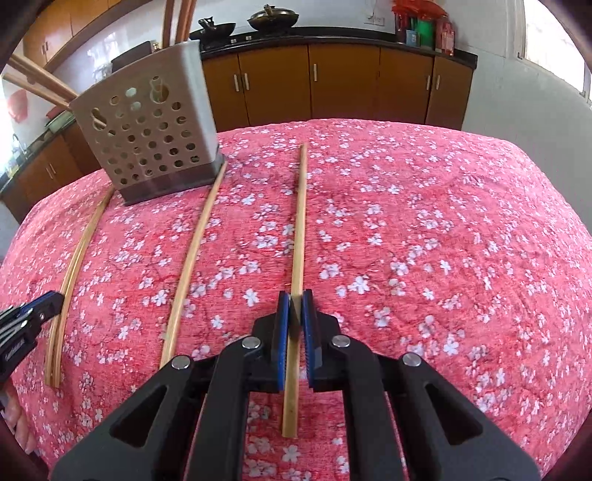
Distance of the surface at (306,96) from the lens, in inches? 44.1 in.
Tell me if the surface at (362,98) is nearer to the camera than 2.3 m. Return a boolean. True
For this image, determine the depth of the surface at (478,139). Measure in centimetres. 28.5 cm.
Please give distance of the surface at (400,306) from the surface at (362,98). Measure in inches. 54.6 in.
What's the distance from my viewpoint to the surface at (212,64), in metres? 0.903 m.
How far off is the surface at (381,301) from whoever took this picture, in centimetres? 12.4 cm.
